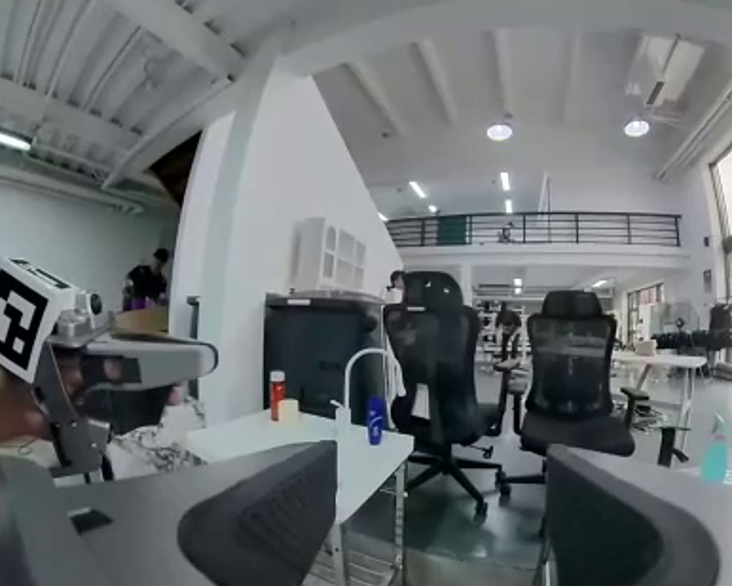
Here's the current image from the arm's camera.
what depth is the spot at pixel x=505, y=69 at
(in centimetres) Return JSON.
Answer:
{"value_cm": 437.7}
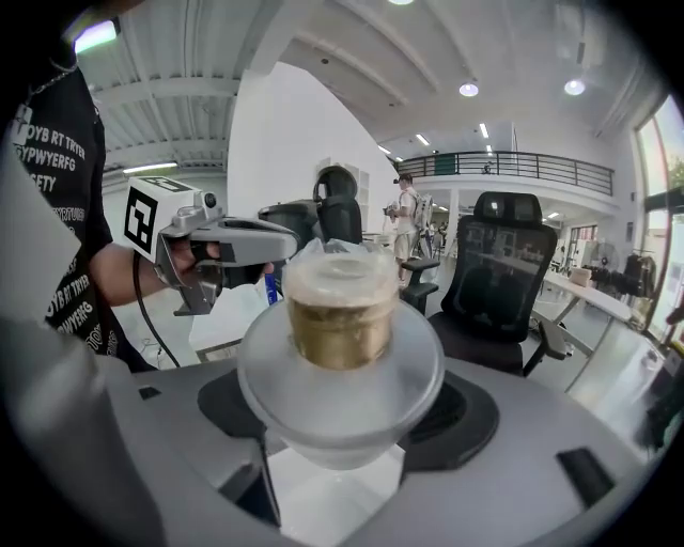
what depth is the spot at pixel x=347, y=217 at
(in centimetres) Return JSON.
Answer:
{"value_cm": 62.4}
